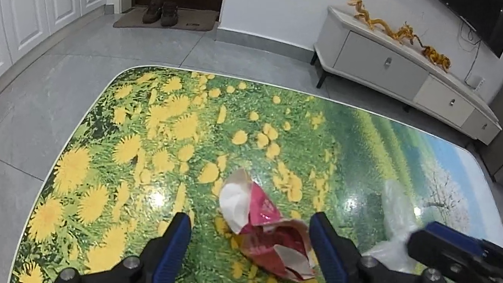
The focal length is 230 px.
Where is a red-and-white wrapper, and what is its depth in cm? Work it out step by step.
Pixel: (276, 242)
Endpoints: (245, 255), (281, 214)
Apparent span = √((281 - 245)² + (255 - 214)²) = 55 px
Real span ≈ 2.9 cm
Distance = focal length · real span / apparent span = 230 · 2.9 / 55 = 12.1 cm
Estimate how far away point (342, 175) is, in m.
0.188
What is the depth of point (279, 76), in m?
1.194
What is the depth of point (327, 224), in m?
0.102
